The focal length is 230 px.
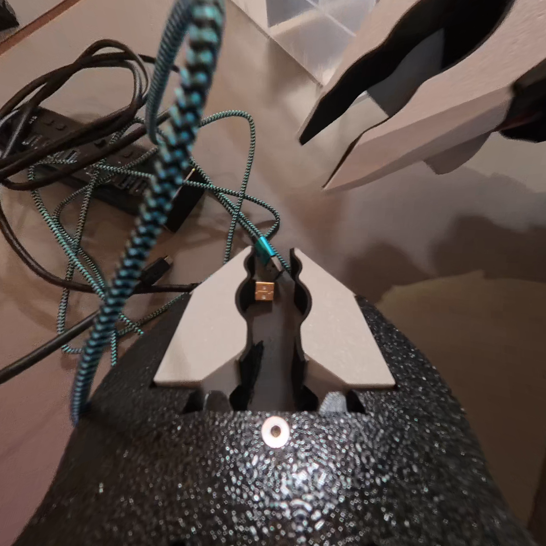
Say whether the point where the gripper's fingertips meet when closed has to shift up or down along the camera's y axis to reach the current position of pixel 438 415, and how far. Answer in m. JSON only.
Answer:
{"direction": "down", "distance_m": 0.050}

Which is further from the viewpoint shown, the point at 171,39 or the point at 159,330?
the point at 159,330

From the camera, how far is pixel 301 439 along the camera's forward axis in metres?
0.049

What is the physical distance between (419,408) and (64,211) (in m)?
0.258

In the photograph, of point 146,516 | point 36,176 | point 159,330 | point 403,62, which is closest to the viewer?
point 146,516

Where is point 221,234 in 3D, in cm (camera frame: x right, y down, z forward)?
(-3.9, -2.9, 17.4)

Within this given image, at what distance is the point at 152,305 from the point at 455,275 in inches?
8.19

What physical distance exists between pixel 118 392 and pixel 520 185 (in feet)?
0.905

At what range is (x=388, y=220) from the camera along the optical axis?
6.75 inches

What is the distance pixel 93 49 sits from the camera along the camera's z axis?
0.632 ft

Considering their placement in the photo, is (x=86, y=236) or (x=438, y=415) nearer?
(x=438, y=415)

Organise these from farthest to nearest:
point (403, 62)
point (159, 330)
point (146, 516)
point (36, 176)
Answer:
point (36, 176) → point (403, 62) → point (159, 330) → point (146, 516)

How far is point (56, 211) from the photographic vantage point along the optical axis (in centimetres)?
17.2

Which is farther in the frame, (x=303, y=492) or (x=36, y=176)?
(x=36, y=176)

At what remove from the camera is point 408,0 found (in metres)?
0.091

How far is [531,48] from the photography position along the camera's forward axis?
2.66 inches

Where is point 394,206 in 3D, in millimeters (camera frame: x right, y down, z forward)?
(93, -51, 175)

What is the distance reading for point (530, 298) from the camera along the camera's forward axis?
0.148 metres

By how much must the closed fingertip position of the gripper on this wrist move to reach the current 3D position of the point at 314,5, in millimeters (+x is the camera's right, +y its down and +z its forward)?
(32, -193, 26)

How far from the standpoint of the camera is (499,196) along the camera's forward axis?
0.173 metres

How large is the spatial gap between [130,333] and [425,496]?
0.543 feet

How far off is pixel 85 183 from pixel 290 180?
153 mm

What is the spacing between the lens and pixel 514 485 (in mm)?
119

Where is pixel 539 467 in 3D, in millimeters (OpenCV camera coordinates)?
(140, 102, 120)

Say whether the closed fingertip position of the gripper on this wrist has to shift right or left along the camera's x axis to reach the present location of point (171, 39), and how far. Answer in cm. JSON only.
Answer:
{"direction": "left", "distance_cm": 2.6}

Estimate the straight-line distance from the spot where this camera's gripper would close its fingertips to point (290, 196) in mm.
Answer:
57

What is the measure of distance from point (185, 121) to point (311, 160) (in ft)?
0.580
